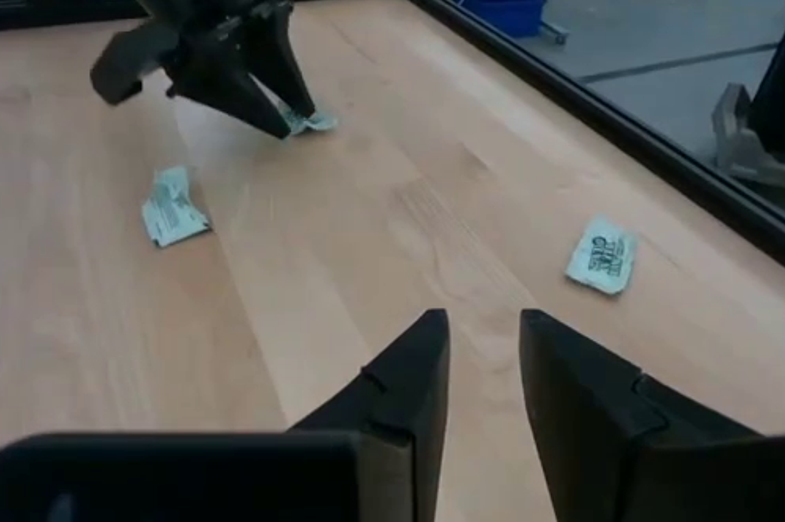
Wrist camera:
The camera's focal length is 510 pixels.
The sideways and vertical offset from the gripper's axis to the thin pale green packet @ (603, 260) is 3.6 inches right and 2.4 inches down.
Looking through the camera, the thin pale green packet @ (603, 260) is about 11.9 inches away.
